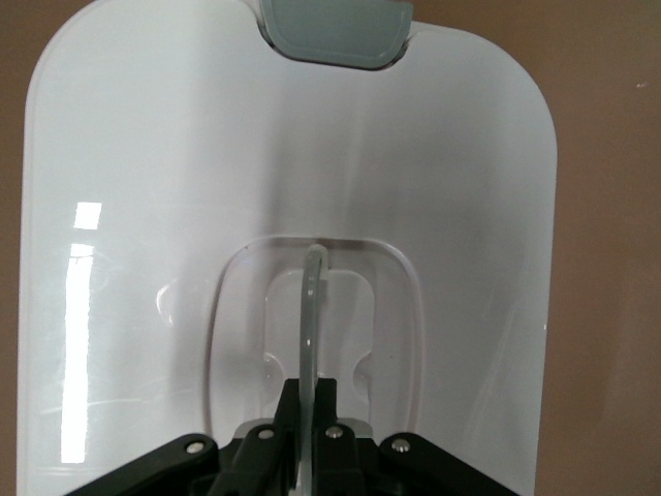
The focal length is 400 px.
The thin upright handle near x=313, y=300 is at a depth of 17.8 centimetres.
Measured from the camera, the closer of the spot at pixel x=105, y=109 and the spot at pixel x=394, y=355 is the spot at pixel x=105, y=109.
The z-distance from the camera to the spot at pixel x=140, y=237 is 19.2 centimetres.
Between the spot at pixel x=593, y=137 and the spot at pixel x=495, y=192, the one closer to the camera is the spot at pixel x=495, y=192.
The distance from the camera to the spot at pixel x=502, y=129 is 21.3 centimetres.
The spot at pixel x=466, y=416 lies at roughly 22.5 centimetres from the camera.
